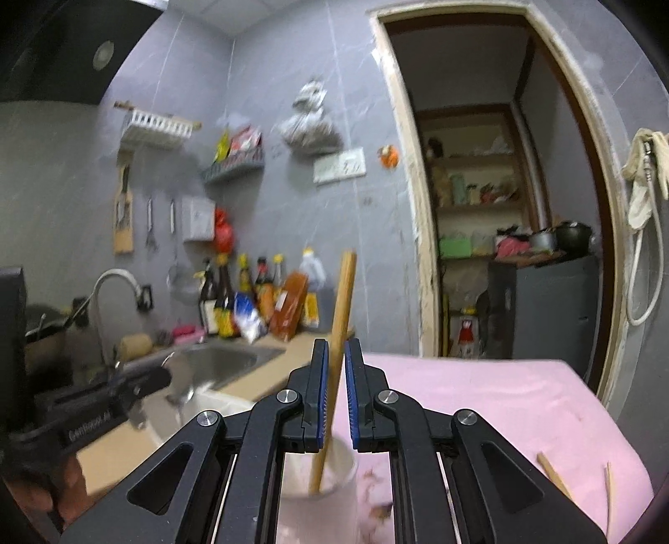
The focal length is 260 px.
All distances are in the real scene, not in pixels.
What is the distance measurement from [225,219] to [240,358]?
0.55m

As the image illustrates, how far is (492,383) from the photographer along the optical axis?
32.9cm

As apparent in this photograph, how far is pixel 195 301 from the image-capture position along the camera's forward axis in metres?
0.84

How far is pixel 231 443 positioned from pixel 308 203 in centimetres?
81.1

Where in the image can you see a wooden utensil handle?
(341, 318)

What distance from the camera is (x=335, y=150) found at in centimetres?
74.2

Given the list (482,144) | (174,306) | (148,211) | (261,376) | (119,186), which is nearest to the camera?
(261,376)

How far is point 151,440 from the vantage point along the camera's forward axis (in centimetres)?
24.2

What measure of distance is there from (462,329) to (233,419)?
66.79 inches

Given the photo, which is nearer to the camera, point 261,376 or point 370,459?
point 370,459

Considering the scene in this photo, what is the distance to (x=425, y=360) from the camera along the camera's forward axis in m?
0.45

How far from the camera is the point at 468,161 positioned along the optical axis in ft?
5.35

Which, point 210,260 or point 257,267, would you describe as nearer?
point 210,260

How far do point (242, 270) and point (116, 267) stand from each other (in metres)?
0.45

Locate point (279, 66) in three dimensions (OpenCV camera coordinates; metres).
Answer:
(-0.225, -0.907, 0.801)

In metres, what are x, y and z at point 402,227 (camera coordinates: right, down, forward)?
(0.200, -0.147, 0.703)

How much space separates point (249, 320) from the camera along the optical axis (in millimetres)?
746

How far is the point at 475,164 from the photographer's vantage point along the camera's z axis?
164.7cm
